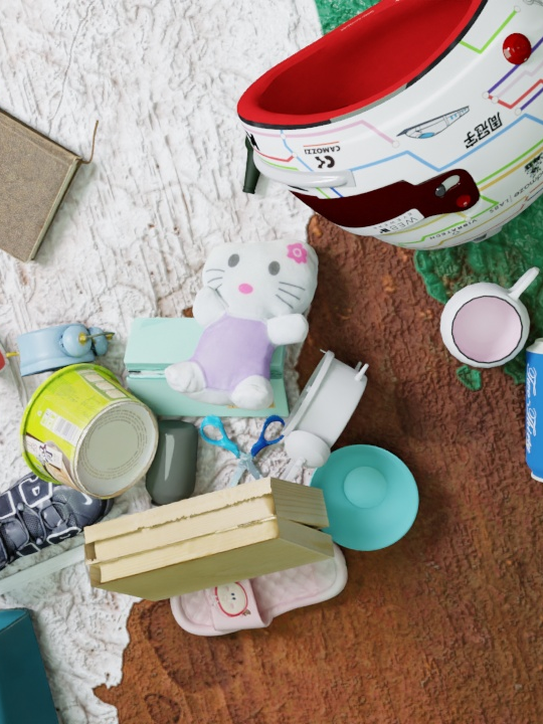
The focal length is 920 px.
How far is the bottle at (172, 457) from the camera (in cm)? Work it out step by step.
Edge pixels: (175, 419), (167, 504)
Real span across the line of sight ~ 10.0 cm
Apparent span = sqrt((175 - 167)**2 + (504 - 419)**2) = 85 px
Depth = focal length * real span / apparent span = 920 * 10.0 / 85 = 108.2 cm
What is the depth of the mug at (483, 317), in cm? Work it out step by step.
Edge pixels: (449, 351), (539, 269)
Real span across the line of sight ~ 12.8 cm
Apparent span = sqrt((539 - 449)**2 + (351 - 269)**2) = 122 px
Depth = focal length * real span / apparent span = 920 * 12.8 / 122 = 96.5 cm
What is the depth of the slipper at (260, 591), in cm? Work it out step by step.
Edge pixels: (177, 623), (347, 571)
Real span across the line of sight ~ 21.1 cm
Apparent span = sqrt((347 - 177)**2 + (623 - 571)**2) = 178 px
Depth = focal length * real span / apparent span = 920 * 21.1 / 178 = 109.1 cm
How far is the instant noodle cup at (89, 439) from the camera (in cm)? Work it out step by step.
Edge pixels: (19, 432), (158, 432)
Real span across the line of sight ~ 15.7 cm
Apparent span = 158 - 19 = 139 px
Depth = focal length * real span / apparent span = 920 * 15.7 / 139 = 103.9 cm
